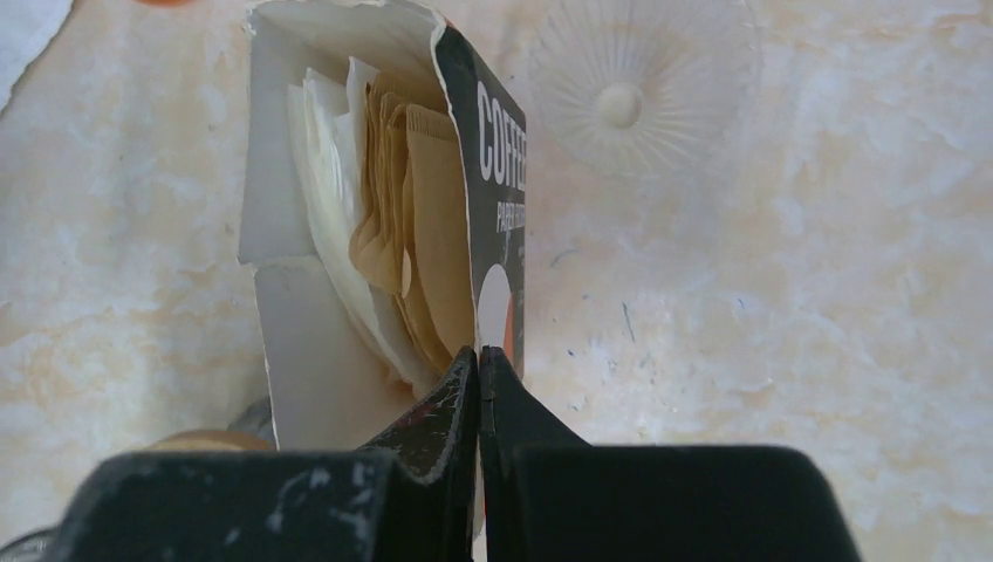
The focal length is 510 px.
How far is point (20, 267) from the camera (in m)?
0.330
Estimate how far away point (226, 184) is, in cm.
31.3
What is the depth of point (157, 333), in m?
0.327
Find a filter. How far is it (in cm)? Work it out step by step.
Location: (646, 64)
Edge pixels: (533, 89), (754, 89)
Apparent size = 754 - 533 = 221 px
Real size ≈ 12.5 cm
Distance from the camera = focal length × real size / apparent size = 510 × 12.5 / 221 = 28.8 cm
